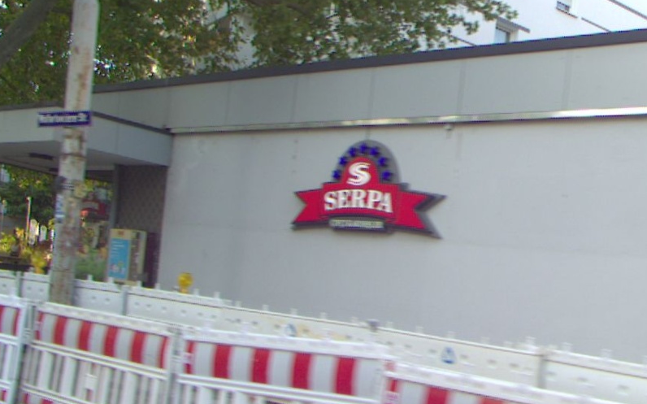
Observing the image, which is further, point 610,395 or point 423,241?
point 423,241

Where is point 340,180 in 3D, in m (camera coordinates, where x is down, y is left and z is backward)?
(-0.29, -0.27, -11.72)

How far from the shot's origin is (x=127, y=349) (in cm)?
700

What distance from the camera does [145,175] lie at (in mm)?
15114

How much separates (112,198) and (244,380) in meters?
9.90

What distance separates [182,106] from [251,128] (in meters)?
1.85

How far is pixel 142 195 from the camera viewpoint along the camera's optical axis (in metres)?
15.1

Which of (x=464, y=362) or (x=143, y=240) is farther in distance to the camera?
(x=143, y=240)

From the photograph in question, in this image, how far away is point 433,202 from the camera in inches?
412

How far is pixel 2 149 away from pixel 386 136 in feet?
24.9

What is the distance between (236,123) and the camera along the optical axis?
1340 cm

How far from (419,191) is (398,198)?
0.30 m

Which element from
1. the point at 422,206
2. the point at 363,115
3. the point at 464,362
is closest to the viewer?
the point at 464,362

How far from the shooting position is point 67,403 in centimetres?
747

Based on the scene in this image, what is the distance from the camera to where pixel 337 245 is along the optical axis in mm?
11652

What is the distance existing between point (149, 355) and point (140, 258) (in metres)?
7.82

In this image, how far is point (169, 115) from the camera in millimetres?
14704

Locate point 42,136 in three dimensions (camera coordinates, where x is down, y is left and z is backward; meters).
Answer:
(-0.87, 4.13, -13.50)

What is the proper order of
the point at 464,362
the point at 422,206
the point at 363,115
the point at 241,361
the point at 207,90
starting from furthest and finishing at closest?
the point at 207,90
the point at 363,115
the point at 422,206
the point at 464,362
the point at 241,361

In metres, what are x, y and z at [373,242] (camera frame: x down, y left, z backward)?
(0.53, -0.69, -11.20)

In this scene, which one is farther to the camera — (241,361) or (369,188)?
(369,188)

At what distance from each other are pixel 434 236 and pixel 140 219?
6503mm

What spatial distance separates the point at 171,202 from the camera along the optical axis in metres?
14.5
